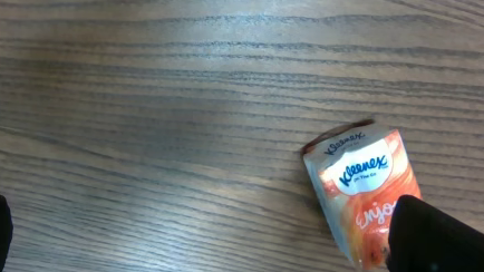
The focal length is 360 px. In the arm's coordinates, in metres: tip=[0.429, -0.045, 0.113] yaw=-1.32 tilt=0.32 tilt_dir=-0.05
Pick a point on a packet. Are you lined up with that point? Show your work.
Packet: at (355, 158)
Spot straight below the gripper: (174, 114)
Gap right in the image ≈ 0.099 m
Gap up in the image ≈ -0.020 m
Image right, in the arm's axes = (cos(yaw), sin(yaw)) = (cos(-1.32), sin(-1.32)) = (0.248, -0.969)
Image up, in the arm's axes = (-sin(yaw), cos(yaw)) = (0.969, 0.248)
Move = gap right * image right + gap up * image up = 0.099 * (0.248, -0.969) + (-0.020) * (0.969, 0.248) = (0.005, -0.101) m
Goal = tip + move = (0.429, -0.045) + (0.005, -0.101) = (0.434, -0.146) m
Distance to move = sqrt(0.005^2 + (-0.101)^2) = 0.101 m
Lined up (within 0.02 m)? 0.101 >= 0.02, so no
